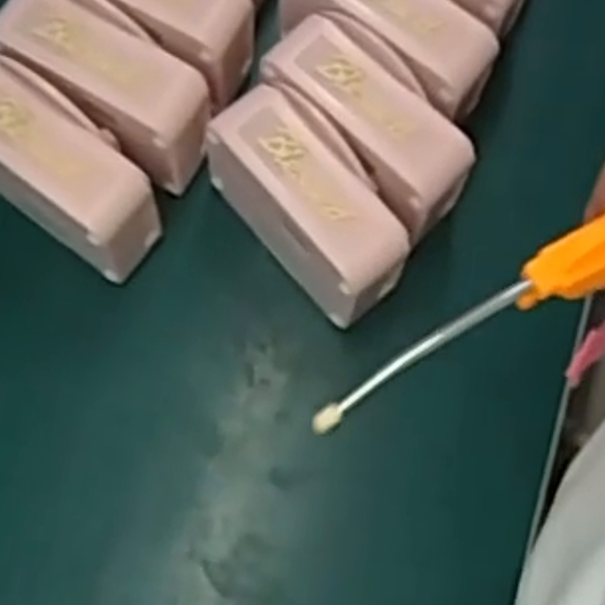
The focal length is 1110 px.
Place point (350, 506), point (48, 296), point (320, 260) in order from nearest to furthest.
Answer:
point (320, 260)
point (350, 506)
point (48, 296)

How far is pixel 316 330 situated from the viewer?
26.51 inches

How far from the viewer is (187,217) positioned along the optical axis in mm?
695

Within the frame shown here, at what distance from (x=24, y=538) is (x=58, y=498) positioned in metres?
0.032

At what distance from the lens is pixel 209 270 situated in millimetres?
693

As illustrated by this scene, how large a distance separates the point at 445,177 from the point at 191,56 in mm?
157

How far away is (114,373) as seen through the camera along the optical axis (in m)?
0.720

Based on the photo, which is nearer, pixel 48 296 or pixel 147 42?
pixel 147 42

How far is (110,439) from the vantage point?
2.325ft

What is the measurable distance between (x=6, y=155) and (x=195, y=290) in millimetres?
153

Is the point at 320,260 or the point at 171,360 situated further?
the point at 171,360

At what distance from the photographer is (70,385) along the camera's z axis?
2.392 ft

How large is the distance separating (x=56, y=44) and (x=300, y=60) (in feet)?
0.440

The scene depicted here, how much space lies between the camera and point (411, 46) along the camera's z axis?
613mm

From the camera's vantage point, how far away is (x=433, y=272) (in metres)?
0.681

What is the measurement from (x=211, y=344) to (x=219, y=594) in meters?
0.151

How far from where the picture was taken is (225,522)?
644 mm

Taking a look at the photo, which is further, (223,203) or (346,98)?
(223,203)

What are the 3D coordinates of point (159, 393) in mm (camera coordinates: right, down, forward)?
(-90, 57, 697)

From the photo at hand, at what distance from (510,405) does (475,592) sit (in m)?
0.116

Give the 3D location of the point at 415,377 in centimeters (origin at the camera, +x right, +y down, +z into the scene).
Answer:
(6.8, 4.5, 66.9)

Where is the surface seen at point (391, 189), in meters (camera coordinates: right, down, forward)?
(0.048, -0.061, 0.605)

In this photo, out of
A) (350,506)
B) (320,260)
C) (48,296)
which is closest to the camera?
(320,260)
